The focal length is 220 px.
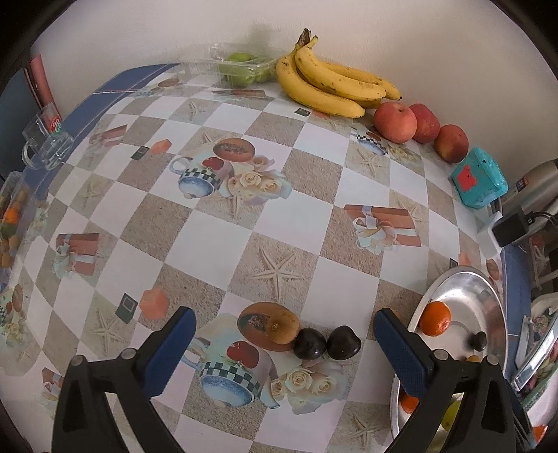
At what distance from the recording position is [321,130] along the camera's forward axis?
268 millimetres

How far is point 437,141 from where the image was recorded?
0.30 meters

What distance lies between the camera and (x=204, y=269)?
182 millimetres

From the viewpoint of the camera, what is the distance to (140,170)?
21.5cm

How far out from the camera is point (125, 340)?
14.4 centimetres

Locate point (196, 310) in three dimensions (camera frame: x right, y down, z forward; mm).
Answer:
(-74, 56, 167)

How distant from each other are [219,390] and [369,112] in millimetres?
462

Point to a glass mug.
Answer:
(45, 143)

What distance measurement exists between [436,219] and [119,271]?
1.269 ft

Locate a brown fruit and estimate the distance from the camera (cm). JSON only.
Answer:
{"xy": [279, 325], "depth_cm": 15.2}

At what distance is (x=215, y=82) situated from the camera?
31.0cm

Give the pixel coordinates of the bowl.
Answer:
(467, 289)

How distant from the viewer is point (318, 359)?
16.5 cm

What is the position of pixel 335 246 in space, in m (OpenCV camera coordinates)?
(0.052, 0.001, 0.206)

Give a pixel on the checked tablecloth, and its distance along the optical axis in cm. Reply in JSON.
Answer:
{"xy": [209, 226], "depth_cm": 19.8}

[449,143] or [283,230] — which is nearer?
[283,230]

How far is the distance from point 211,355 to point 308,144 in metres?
0.26

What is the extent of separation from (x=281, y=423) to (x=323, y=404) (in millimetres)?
41

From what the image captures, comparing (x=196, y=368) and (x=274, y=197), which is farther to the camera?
(x=274, y=197)

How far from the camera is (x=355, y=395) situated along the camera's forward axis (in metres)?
0.15

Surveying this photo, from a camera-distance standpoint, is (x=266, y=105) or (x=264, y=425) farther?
(x=266, y=105)
